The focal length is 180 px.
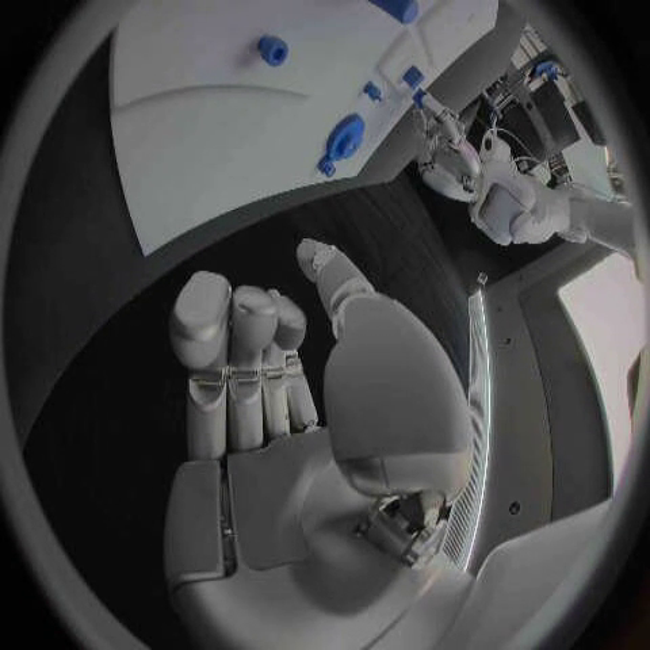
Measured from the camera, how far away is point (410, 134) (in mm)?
331

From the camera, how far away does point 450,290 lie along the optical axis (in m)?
1.81

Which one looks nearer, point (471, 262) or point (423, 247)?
point (423, 247)

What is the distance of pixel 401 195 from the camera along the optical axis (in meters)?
1.68

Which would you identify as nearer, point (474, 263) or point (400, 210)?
point (400, 210)

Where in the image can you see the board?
(205, 95)

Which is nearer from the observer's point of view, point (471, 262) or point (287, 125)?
point (287, 125)

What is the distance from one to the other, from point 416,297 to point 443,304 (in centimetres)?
58.5

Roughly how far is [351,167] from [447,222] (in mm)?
2725

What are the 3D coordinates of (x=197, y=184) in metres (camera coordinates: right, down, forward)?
(-0.099, -0.090, 0.110)

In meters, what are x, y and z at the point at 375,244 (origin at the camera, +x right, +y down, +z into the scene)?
(0.374, -0.429, 1.145)

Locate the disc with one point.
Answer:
(345, 140)

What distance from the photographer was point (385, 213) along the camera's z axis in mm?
1349

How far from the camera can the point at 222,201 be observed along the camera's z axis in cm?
14.9

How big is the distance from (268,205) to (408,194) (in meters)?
2.26

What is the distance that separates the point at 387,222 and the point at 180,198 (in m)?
1.51

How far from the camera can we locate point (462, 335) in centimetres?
176.5

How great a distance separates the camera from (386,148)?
32.9 cm

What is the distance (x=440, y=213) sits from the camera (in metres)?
2.12
